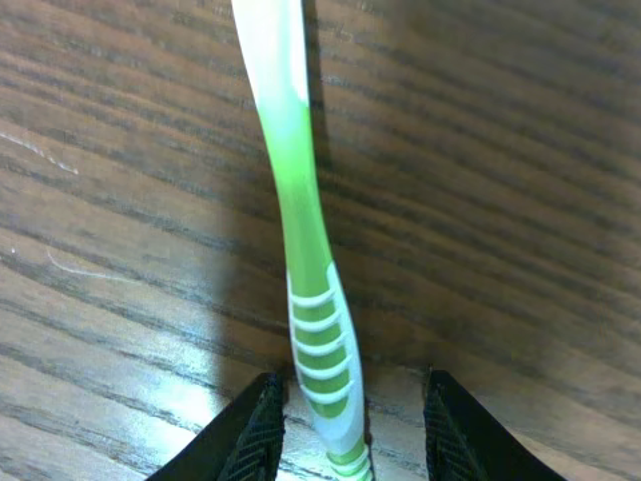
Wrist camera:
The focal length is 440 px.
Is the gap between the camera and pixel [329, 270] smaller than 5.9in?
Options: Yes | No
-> Yes
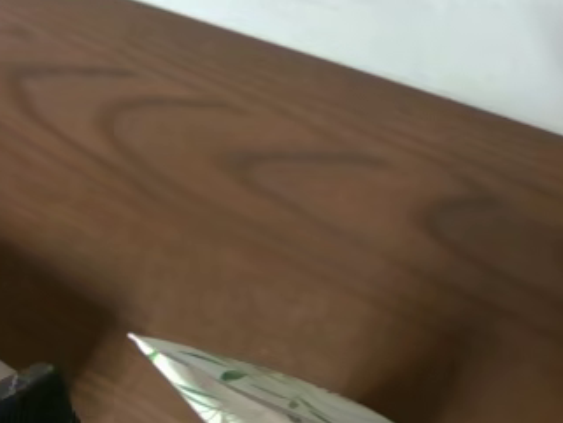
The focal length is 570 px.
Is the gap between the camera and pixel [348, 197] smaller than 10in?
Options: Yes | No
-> No
